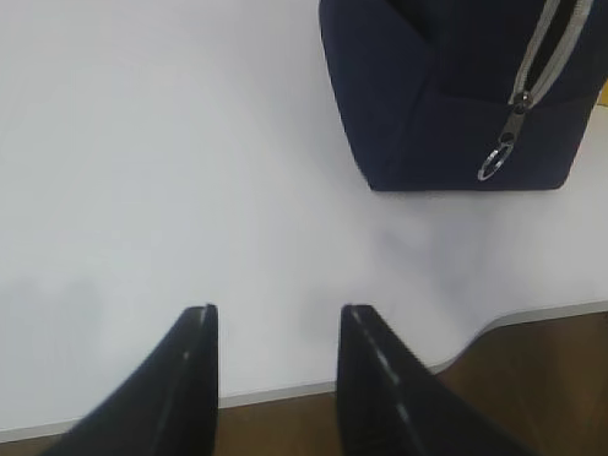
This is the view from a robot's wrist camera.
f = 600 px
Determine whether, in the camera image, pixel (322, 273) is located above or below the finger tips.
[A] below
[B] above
B
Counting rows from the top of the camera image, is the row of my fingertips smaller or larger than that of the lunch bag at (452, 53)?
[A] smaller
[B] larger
B
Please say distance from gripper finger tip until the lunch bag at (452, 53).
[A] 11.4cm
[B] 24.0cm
B
